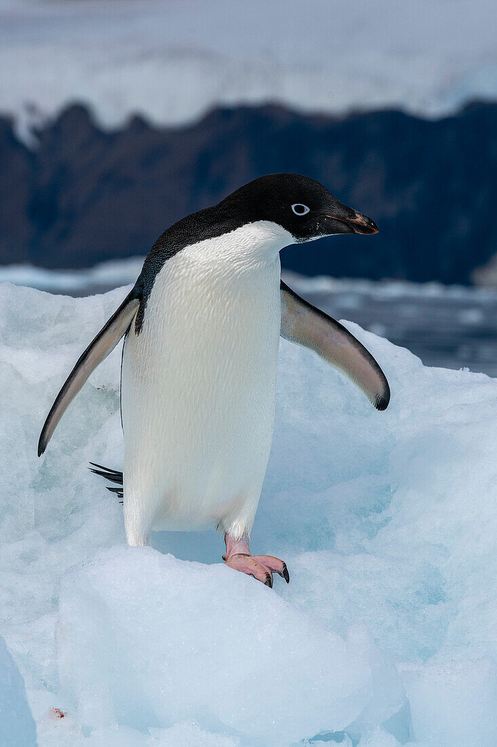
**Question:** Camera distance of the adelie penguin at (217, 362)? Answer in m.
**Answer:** ~1.488 m

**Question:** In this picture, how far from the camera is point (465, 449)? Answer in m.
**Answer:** ~1.700 m

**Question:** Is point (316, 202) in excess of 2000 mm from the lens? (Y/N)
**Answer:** N

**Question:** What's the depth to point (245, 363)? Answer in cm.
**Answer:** ~150.3 cm

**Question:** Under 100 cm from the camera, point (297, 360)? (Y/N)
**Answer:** N

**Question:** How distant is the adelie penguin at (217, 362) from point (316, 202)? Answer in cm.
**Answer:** ~26.0 cm

